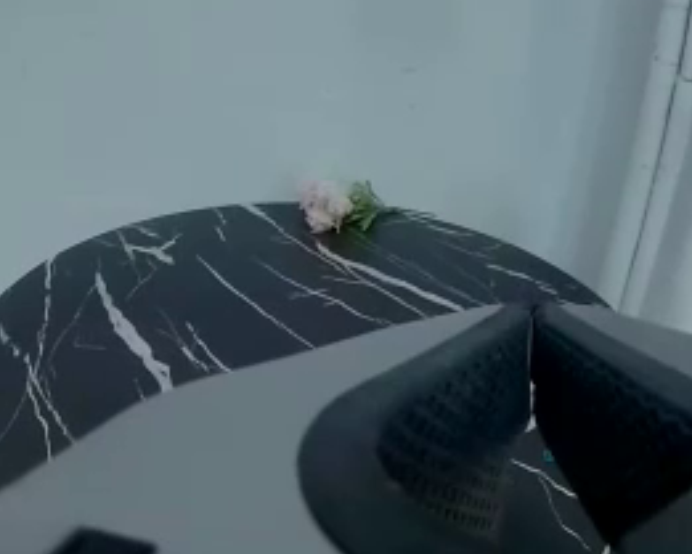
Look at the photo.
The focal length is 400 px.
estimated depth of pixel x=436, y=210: 97.7cm.
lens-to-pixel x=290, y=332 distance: 55.1cm.
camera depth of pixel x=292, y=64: 73.7cm.
